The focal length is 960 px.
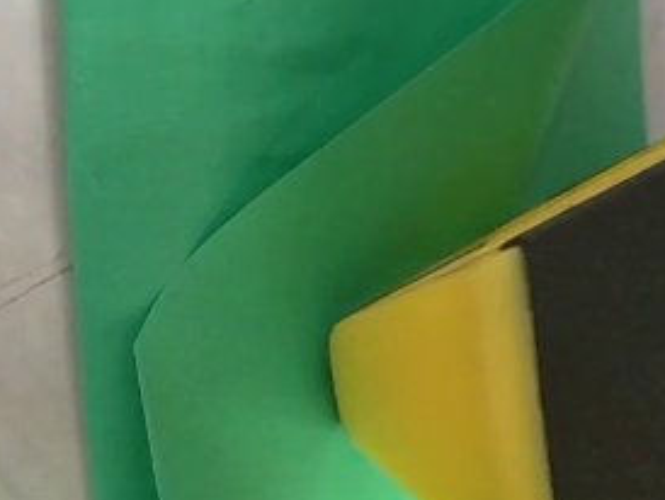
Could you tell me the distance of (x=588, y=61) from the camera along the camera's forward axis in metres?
0.144

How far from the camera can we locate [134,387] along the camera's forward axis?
0.355ft

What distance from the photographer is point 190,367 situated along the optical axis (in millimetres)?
112

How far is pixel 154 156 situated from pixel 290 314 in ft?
0.083

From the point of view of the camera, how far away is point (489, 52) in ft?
0.434

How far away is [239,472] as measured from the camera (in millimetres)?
116

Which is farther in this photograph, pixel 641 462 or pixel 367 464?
pixel 367 464

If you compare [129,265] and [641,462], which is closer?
[641,462]

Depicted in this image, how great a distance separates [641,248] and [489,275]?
0.014 m

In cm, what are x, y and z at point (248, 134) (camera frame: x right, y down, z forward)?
(-1.0, -1.4, 11.4)

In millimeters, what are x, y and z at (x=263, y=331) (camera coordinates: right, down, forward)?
(-8, 10, 116)

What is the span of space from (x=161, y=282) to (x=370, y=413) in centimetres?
2.8

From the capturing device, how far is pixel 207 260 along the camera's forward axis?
0.112 meters

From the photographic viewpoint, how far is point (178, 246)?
11.0cm

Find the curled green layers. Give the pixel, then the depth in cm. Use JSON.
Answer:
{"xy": [290, 149], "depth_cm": 11.7}

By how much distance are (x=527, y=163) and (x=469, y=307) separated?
0.053 m

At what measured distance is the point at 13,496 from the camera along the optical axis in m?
0.102

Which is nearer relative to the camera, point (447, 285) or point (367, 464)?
point (447, 285)
